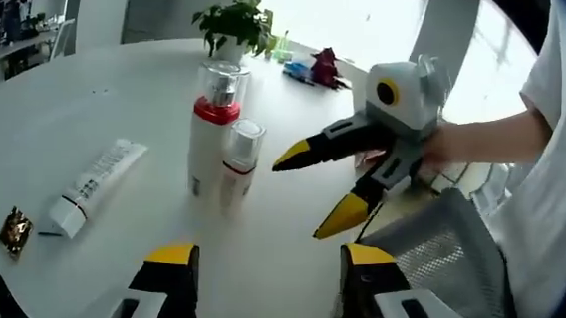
The real-world width of the smaller white bottle seen at (247, 134) is close to 32mm.
The potted plant appears at a camera distance of 780mm.
By my estimate, the smaller white bottle seen at (247, 134) is 185mm from the camera.
As the crow flies, the potted plant seen at (236, 29) to the smaller white bottle seen at (247, 134) is 789mm.
